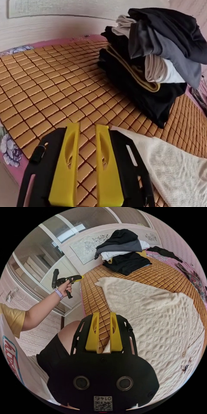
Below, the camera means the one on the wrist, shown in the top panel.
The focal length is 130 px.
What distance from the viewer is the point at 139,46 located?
1.008 feet

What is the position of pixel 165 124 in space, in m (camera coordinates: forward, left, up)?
(0.518, -0.265, -0.083)

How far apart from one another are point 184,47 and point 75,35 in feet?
1.895

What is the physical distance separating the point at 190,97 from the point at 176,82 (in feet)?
2.269

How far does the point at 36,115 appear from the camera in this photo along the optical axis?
1.014 feet

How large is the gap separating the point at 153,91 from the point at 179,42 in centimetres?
19.2

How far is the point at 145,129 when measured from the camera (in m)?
0.441

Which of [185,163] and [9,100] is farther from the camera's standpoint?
[185,163]

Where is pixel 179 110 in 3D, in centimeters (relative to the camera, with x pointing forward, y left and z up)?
(67.4, -43.4, -2.7)

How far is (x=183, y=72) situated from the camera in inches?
14.76

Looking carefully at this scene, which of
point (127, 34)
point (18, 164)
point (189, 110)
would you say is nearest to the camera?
point (18, 164)

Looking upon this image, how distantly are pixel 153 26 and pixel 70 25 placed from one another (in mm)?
477

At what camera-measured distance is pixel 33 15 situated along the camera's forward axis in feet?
1.370

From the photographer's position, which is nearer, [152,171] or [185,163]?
[152,171]

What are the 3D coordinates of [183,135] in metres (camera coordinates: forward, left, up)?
(0.535, -0.378, -0.137)

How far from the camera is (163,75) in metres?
0.327

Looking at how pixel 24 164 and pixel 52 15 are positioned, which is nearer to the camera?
pixel 24 164

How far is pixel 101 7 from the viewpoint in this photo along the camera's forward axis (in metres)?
0.678

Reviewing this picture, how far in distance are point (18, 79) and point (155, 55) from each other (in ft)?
1.346

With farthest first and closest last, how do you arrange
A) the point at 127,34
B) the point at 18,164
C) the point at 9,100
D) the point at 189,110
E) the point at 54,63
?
the point at 189,110 → the point at 54,63 → the point at 127,34 → the point at 9,100 → the point at 18,164

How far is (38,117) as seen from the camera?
1.008 ft

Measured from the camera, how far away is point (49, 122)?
1.029 feet

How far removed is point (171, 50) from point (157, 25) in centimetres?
8.1
